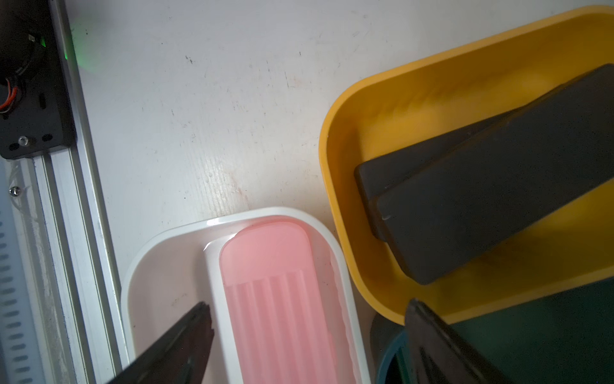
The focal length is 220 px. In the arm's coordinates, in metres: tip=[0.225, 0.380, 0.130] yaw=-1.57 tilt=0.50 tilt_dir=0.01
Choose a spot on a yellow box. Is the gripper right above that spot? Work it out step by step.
Yellow box: pixel (478, 80)
Going straight down, the gripper lands at: (309, 257)
Offset right in the picture ≈ 0.154 m
Offset up in the picture ≈ 0.149 m
Picture right, in the arm's axes = (cos(yaw), sin(yaw)) = (cos(-1.57), sin(-1.57)) = (0.001, -1.000)
Picture up, in the arm's axes = (-sin(yaw), cos(yaw)) = (1.000, 0.001)
Move = offset right × picture right + offset up × picture up = 0.154 × (0.001, -1.000) + 0.149 × (1.000, 0.001) = (0.149, -0.154) m
Target = tip + move = (0.225, 0.380) + (0.149, -0.154) = (0.374, 0.226) m
Distance to move = √(0.149² + (-0.154)²) = 0.214 m
Lined up (within 0.02 m)? 0.214 ≥ 0.02, so no
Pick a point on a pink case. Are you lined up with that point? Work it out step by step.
Pink case: pixel (280, 330)
Going straight down, the gripper lands at: (309, 257)
Offset right in the picture ≈ -0.025 m
Offset up in the picture ≈ -0.061 m
Picture right, in the arm's axes = (cos(yaw), sin(yaw)) = (cos(-1.57), sin(-1.57)) = (0.001, -1.000)
Picture up, in the arm's axes = (-sin(yaw), cos(yaw)) = (1.000, 0.001)
Move = offset right × picture right + offset up × picture up = -0.025 × (0.001, -1.000) + (-0.061) × (1.000, 0.001) = (-0.061, 0.025) m
Target = tip + move = (0.225, 0.380) + (-0.061, 0.025) = (0.164, 0.405) m
Distance to move = √((-0.061)² + 0.025²) = 0.066 m
Lined up (within 0.02 m)? 0.066 ≥ 0.02, so no
